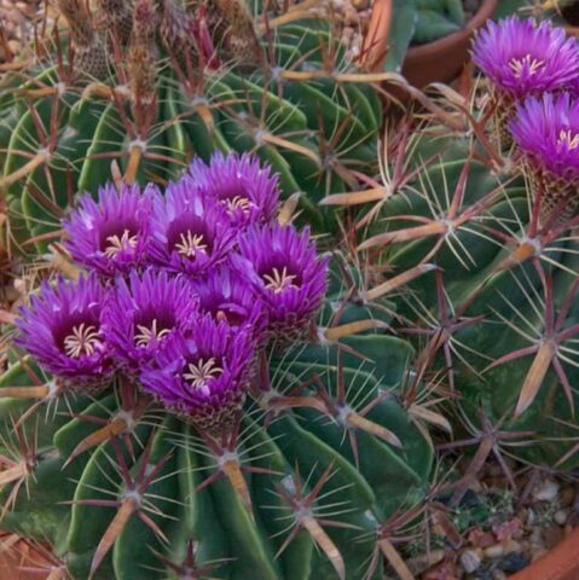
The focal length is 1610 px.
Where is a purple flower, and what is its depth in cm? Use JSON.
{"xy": [285, 274], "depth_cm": 64.5}
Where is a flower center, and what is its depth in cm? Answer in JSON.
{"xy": [202, 372], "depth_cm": 60.9}
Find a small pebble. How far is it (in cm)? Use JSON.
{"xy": [426, 561], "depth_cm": 74.9}
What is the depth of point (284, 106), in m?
0.805
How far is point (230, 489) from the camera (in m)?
0.635
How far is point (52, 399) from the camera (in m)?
0.656
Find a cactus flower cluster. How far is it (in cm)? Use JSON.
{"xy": [178, 289], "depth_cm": 62.4}
